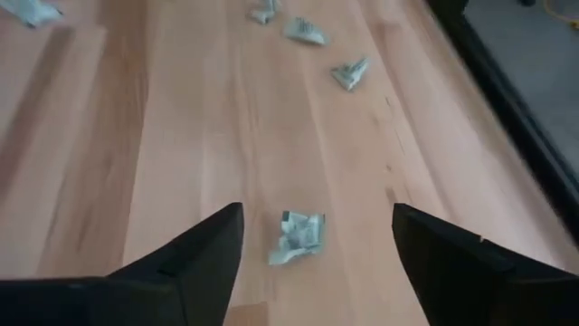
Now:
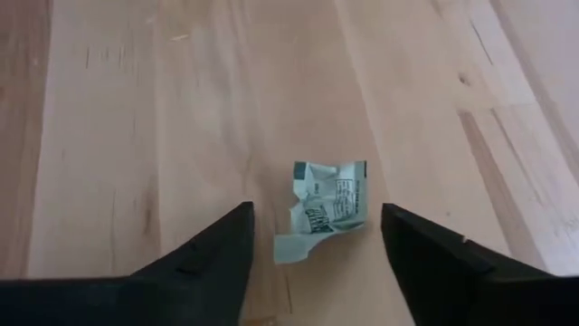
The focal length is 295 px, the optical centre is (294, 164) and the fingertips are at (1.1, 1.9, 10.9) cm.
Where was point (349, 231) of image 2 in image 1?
[313, 251]
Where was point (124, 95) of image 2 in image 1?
[184, 166]
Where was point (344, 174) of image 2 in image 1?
[312, 220]
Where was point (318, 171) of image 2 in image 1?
[296, 217]
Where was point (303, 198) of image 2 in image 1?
[287, 232]
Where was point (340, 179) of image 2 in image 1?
[309, 222]
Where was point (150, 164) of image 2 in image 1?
[197, 208]
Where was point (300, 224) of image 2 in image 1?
[284, 245]
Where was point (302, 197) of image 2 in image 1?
[286, 231]
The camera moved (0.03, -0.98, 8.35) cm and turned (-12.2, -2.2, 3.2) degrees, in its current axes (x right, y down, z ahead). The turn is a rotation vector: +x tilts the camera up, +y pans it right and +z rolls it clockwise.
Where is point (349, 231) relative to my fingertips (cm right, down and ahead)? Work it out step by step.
In image 1: (313, 251)
Lens distortion: small
With the camera's turn undone = (313, 251) rotated by (12.2, 2.2, -3.2) degrees = (326, 185)
Shift in y = 185 - 231 = -46 px
Pixels from centre = 185 - 164 = 21 px
Depth = (focal length * move down - pixels from centre * move ahead) / shift = (295 * (-0.98) - 21 * 8.35) / (-46) = (-289.1 - 175.35) / (-46) = -464.45 / (-46) = 10.1 cm
Right of the camera = (x - centre x) * depth / focal length = (349 - 294) * 10.1 / 295 = 1.9 cm
Down from the camera = (y - centre y) * depth / focal length = (231 - 164) * 10.1 / 295 = 2.3 cm
Offset = (right, down, depth) - fingertips = (1.9, 2.3, 10.1) - (1.1, 1.9, 10.9) = (0.8, 0.4, -0.8) cm
If I closed now, would that point be between the fingertips? yes
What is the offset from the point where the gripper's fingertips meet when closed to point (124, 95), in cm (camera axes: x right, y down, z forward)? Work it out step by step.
In image 1: (184, 166)
Lens distortion: small
With the camera's turn undone = (184, 166) rotated by (12.2, 2.2, -3.2) degrees = (193, 109)
Shift in x = 193 - 124 = 69 px
Pixels from centre = 193 - 294 = -101 px
Depth = (focal length * move right - pixels from centre * move ahead) / shift = (295 * 0.03 - (-101) * 8.35) / 69 = (8.85 - (-843.35)) / 69 = 852.2 / 69 = 12.4 cm
Right of the camera = (x - centre x) * depth / focal length = (124 - 294) * 12.4 / 295 = -7.1 cm
Down from the camera = (y - centre y) * depth / focal length = (95 - 164) * 12.4 / 295 = -2.9 cm
Offset = (right, down, depth) - fingertips = (-7.1, -2.9, 12.4) - (1.1, 1.9, 10.9) = (-8.2, -4.8, 1.5) cm
If I closed now, would that point be between the fingertips? no
